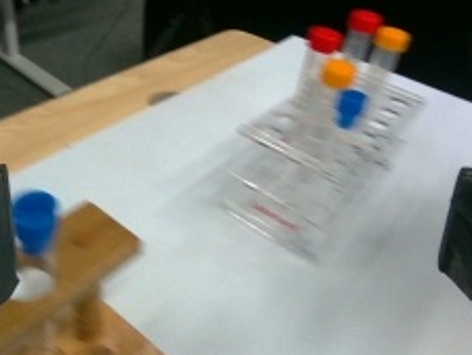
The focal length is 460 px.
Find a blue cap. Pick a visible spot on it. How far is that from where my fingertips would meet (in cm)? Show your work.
Where the fingertips would meet: at (223, 199), depth ≈ 11.4 cm
Blue cap: at (34, 204), depth ≈ 15.6 cm
Ahead = object depth - fingertip depth = 15.6 - 11.4 = 4.2 cm
Right of the fingertips ≈ -6.1 cm
Down from the fingertips ≈ 0.5 cm
Total distance = √(ahead² + right² + down²) = √(4.2² + (-6.1)² + 0.5²) = 7.4 cm
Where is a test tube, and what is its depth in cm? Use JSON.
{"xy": [366, 19], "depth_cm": 34.6}
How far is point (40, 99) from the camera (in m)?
1.608
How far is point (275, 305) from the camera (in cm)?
28.2
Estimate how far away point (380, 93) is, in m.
0.370
